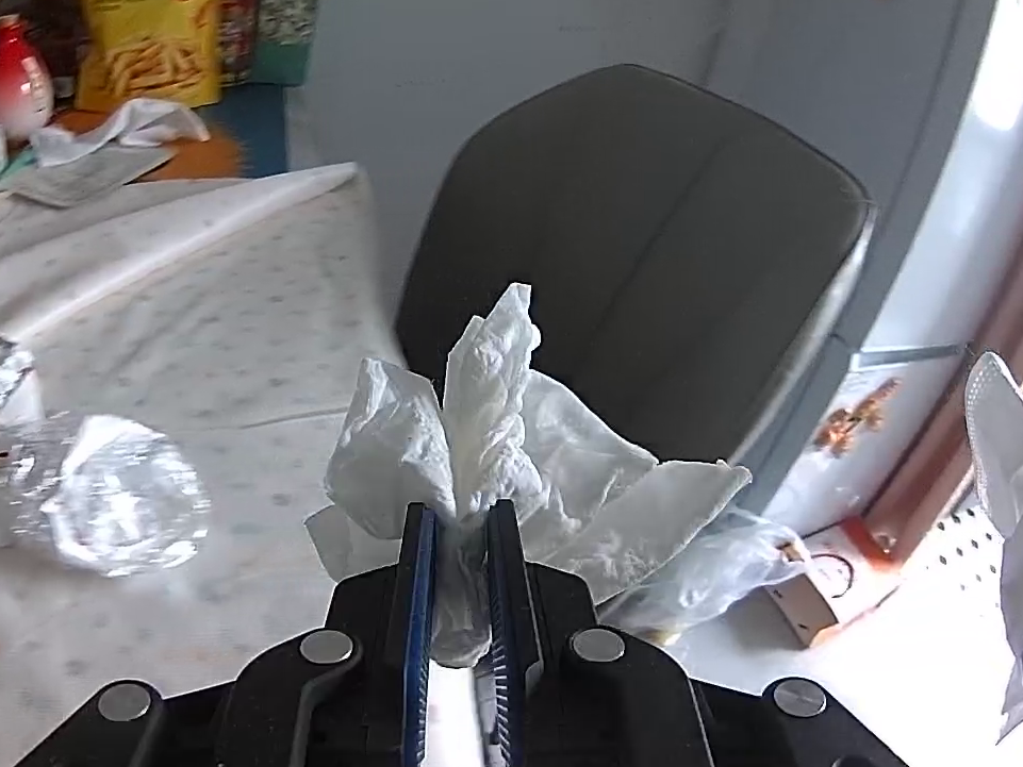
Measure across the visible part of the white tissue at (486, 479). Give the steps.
Physical size ~ 7.1 cm
Opposite edges: (359, 372), (619, 591)
Apparent size = sqrt((619 - 359)**2 + (591 - 372)**2) = 340 px
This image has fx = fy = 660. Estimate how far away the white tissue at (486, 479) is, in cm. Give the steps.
Distance from the camera = focal length * physical size / apparent size = 660 * 7.1 / 340 = 13.8 cm
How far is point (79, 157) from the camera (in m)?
0.56
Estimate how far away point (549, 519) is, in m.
0.14
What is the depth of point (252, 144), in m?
0.67
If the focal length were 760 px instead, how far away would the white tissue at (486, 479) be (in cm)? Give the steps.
Distance from the camera = focal length * physical size / apparent size = 760 * 7.1 / 340 = 15.9 cm
